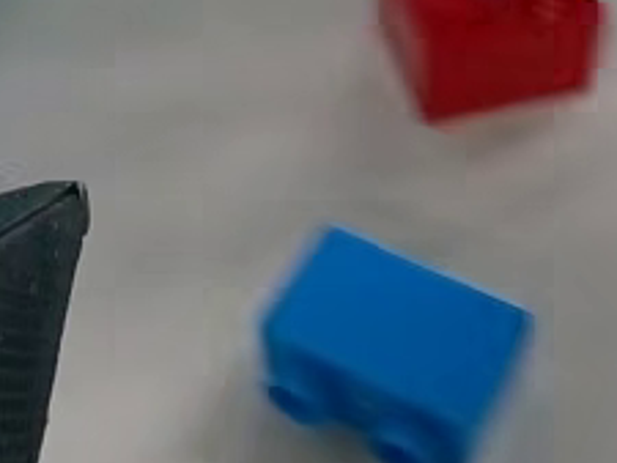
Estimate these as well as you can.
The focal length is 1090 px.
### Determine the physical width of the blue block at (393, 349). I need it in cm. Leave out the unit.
3.2

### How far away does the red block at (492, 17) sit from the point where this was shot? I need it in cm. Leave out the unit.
17.9

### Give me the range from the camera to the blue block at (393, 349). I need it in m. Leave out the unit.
0.140

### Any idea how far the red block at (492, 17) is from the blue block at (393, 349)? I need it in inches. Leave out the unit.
2.5

